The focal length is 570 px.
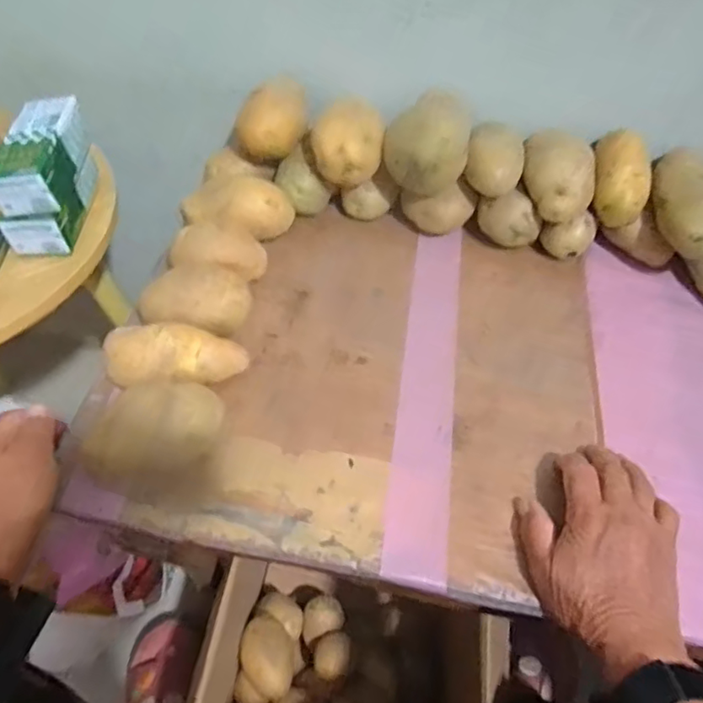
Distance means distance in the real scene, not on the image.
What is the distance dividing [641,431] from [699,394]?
7.1 cm

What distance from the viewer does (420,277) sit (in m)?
0.57

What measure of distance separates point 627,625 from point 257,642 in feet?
1.52

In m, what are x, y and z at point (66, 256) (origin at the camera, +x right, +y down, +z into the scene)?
(-0.259, -0.086, 0.514)

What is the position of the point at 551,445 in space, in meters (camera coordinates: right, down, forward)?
(0.160, 0.075, 0.453)

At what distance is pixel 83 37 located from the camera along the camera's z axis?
618 mm

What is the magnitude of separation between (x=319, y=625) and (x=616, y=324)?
1.669ft

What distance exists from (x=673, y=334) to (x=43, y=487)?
0.54m

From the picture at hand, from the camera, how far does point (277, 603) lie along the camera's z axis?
735 millimetres

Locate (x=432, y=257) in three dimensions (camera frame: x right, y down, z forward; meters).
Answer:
(0.085, -0.098, 0.589)

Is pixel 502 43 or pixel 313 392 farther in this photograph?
pixel 502 43

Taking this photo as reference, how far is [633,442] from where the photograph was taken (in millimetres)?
469

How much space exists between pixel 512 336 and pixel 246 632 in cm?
46.7

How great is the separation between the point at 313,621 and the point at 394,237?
0.49m

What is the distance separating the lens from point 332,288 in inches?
21.56

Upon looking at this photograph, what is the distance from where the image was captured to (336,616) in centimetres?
72.6

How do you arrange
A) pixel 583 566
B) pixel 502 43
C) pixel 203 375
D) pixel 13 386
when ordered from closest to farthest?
pixel 583 566 → pixel 203 375 → pixel 502 43 → pixel 13 386

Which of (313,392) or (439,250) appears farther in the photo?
(439,250)

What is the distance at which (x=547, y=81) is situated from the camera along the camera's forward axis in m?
0.55

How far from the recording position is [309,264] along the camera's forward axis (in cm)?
56.4

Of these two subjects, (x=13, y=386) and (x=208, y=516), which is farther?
(x=13, y=386)

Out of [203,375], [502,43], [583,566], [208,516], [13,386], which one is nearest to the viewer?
[583,566]

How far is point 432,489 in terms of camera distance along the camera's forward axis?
16.64 inches
